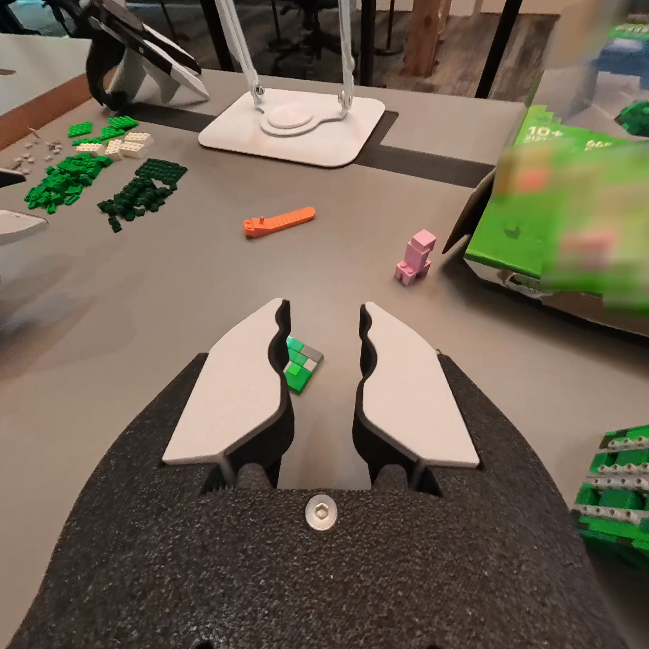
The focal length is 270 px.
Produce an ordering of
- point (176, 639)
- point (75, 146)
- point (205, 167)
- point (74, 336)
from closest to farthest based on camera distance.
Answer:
point (176, 639) < point (74, 336) < point (205, 167) < point (75, 146)

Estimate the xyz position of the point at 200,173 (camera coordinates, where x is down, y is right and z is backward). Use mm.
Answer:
(-185, -152, -335)

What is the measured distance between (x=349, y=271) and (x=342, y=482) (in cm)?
16.2

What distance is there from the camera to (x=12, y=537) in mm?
161

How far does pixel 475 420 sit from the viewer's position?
0.232 feet

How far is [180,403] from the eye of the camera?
75 millimetres

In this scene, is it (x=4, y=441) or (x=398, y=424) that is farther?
(x=4, y=441)

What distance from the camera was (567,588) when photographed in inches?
1.74

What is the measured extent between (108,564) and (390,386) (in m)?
0.07

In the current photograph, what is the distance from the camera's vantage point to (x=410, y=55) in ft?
6.00

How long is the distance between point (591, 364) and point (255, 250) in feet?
0.92

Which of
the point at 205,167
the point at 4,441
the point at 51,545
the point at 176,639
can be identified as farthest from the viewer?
the point at 205,167

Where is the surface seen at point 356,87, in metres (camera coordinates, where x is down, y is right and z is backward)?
(-0.364, 0.050, -0.418)

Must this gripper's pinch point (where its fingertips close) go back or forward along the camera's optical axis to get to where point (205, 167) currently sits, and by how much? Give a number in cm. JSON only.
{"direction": "forward", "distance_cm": 19.9}

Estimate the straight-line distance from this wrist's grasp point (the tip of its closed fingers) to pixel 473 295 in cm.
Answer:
14.1

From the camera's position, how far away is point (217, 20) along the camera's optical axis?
171.8 cm

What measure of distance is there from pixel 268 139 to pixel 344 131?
9.9cm

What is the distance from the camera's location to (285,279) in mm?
242

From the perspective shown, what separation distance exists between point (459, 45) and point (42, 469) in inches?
128.10

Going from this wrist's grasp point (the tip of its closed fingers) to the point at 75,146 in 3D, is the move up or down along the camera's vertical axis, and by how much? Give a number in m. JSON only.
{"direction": "up", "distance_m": 0.249}

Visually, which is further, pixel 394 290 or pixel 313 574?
pixel 394 290

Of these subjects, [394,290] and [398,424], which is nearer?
[398,424]

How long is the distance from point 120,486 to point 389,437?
0.06 m

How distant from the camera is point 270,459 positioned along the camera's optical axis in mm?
74

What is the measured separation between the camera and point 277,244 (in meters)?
0.27

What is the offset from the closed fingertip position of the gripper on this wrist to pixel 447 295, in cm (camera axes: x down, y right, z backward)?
(-1.4, 9.9, -7.7)

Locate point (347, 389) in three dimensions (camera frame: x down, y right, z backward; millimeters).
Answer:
(45, 16, -189)
